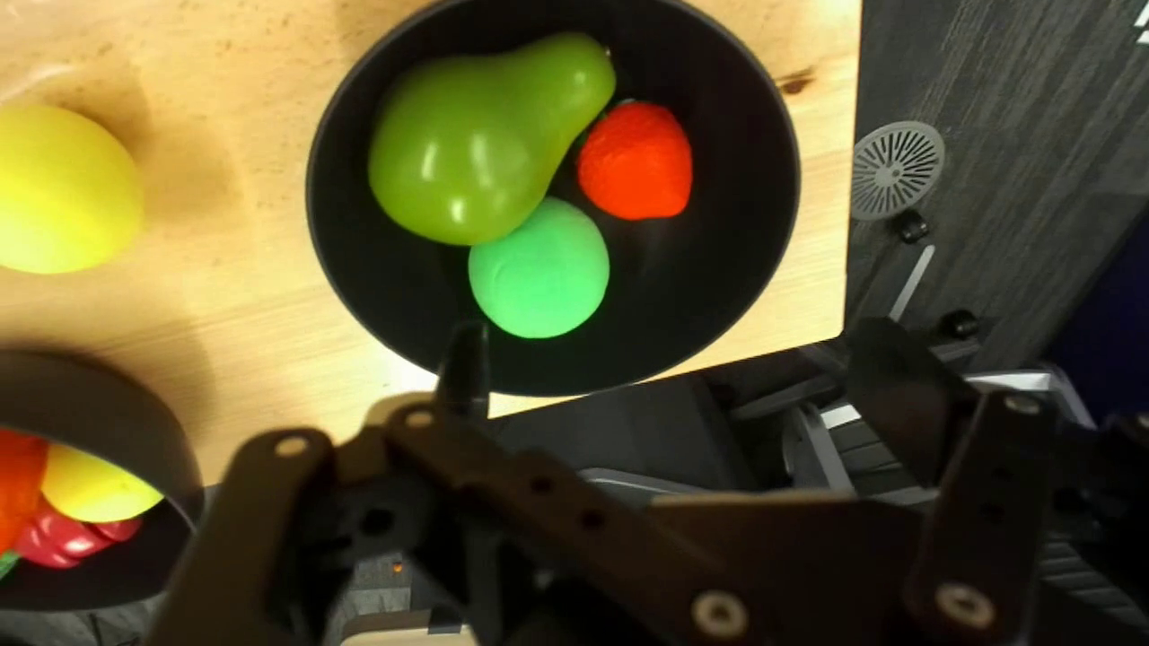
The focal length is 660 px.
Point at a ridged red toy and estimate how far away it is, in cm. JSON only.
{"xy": [67, 535], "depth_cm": 34.5}
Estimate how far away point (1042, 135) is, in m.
1.288
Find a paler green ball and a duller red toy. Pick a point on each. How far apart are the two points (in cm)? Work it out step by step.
Paler green ball: pixel (539, 274), depth ≈ 25.6 cm
Duller red toy: pixel (636, 167), depth ≈ 24.4 cm
Offset in the image plane ≈ 5.3 cm
Depth offset = 25.6 - 24.4 = 1.2 cm
Straight-line distance = sqrt(offset in the image plane^2 + depth offset^2) = sqrt(5.3^2 + 1.2^2) = 5.4 cm
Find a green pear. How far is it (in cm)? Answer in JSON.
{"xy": [466, 144], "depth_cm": 21.4}
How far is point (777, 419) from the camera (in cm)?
158.4
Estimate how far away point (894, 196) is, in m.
1.353
